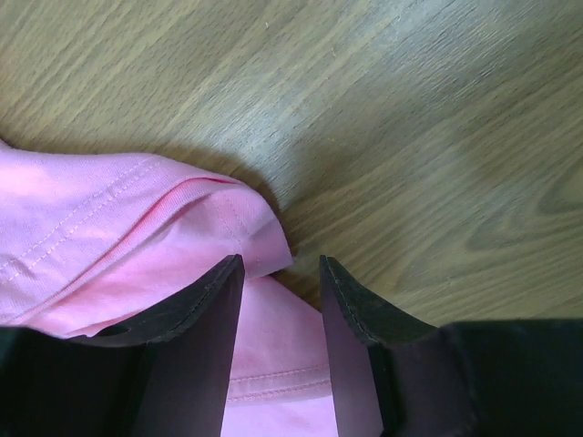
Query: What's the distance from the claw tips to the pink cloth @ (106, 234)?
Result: About 0.069 metres.
